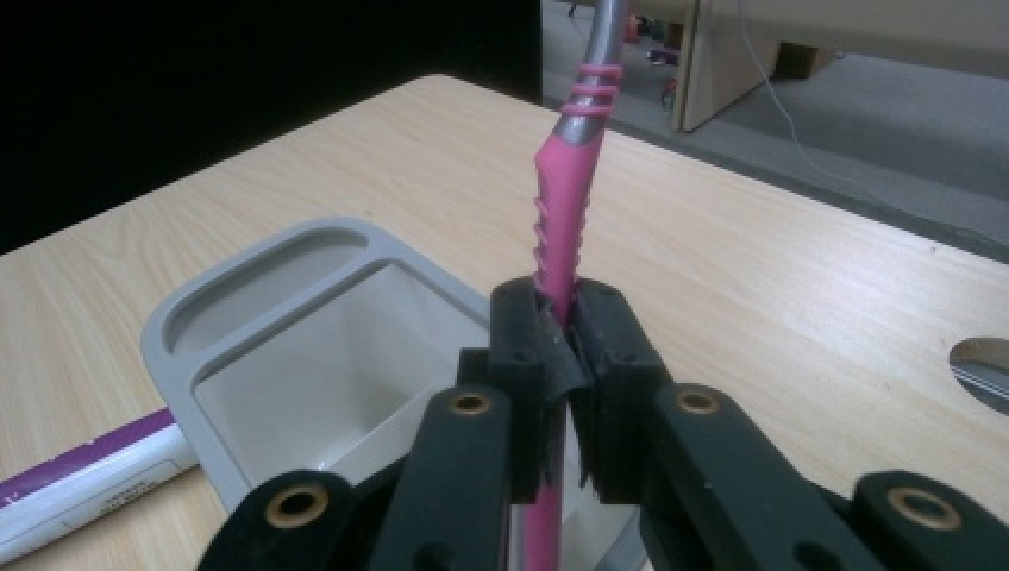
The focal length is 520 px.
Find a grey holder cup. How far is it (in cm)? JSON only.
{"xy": [303, 343], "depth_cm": 16.6}
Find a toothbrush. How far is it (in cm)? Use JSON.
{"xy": [569, 153], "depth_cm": 8.8}
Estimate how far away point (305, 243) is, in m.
0.18
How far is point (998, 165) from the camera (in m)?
1.42
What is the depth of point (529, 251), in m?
0.34
